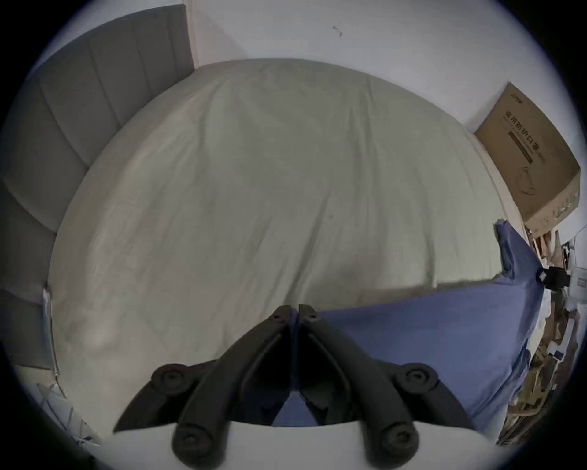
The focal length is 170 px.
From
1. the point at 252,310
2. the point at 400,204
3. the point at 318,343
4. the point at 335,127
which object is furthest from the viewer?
the point at 335,127

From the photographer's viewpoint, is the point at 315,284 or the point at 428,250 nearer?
the point at 315,284

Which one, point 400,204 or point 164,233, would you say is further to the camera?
point 400,204

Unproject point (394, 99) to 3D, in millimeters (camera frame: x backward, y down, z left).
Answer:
(-345, -397, -292)

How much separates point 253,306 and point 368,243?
11.7 cm

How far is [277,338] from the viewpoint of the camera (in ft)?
0.244

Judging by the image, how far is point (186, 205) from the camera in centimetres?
15.5

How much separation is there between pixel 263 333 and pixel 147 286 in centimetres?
13.0

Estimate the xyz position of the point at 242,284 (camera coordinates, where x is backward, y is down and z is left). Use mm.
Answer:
(-132, 39, 41)

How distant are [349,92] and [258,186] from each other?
14.24 inches

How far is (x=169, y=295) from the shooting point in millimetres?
121

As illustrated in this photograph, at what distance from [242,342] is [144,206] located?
0.626 ft

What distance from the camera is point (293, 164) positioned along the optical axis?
185 mm

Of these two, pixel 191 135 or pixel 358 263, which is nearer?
pixel 358 263

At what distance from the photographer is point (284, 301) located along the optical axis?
0.130 m

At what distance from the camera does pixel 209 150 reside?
187 mm

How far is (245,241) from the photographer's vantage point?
14.6 cm

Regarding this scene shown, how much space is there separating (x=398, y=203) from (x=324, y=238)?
107 millimetres

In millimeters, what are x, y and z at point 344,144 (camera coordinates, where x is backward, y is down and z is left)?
(-209, -124, -68)

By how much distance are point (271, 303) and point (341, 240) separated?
0.269ft

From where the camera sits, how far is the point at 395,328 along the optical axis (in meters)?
0.136

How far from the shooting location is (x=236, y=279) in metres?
0.134

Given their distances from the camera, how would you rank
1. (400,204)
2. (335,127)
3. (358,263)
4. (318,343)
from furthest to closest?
(335,127)
(400,204)
(358,263)
(318,343)
